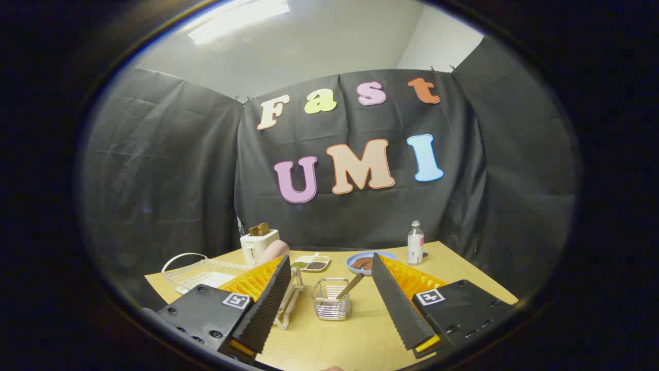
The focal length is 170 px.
(1) what depth is the point at (437, 115) at
Reply in plain English.
Solution: Approximately 79.2 cm.
(2) What's the distance from my viewpoint to the point at (378, 149)? Reply in plain English.
Solution: Estimated at 92.6 cm.
(3) How far is the point at (291, 195) from where the picture was taken? Reply in plain English.
Solution: It's about 105.6 cm away.
(4) From this vantage point, how far off is the point at (204, 215)? Reply in plain English.
Solution: Roughly 79.4 cm.
